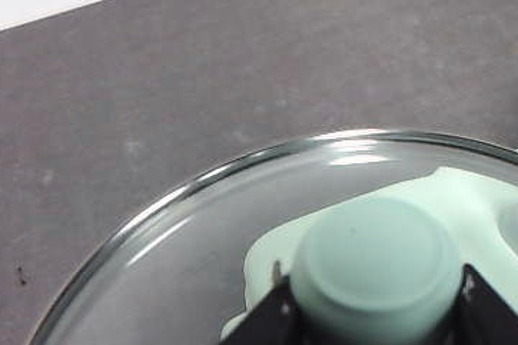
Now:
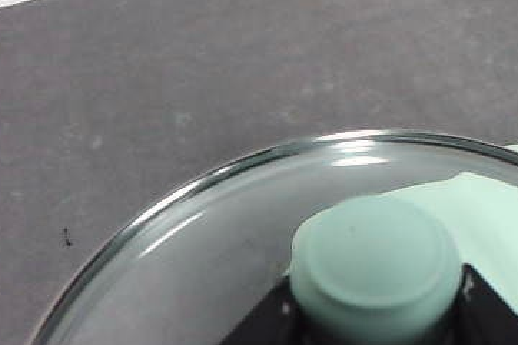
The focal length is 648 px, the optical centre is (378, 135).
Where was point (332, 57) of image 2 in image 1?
[283, 74]
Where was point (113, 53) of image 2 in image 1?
[61, 86]
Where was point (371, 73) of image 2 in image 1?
[323, 87]
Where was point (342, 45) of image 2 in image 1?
[293, 60]
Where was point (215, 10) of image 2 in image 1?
[163, 35]
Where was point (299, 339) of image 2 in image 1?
on the gripper
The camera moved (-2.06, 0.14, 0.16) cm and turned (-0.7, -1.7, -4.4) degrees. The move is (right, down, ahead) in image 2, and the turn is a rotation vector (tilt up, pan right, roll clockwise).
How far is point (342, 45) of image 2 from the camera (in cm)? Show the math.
Same point in image 1: (293, 60)
Lens distortion: small
Without the rotation = (293, 60) rotated by (0.7, 1.7, 4.4) degrees = (319, 47)
Parallax in x = 319 − 342 = -23 px
Pixels from centre = 319 − 378 = -59 px
Depth = (focal length × move right − pixels from centre × move ahead) ÷ parallax = (648 × (-2.06) − (-59) × 0.16) ÷ (-23) = (-1334.88 − (-9.44)) ÷ (-23) = -1325.44 ÷ (-23) = 57.6 cm
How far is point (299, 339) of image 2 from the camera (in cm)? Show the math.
Same point in image 1: it moves with the camera, so can't triangulate
Depth by eye ≈ 10.1 cm
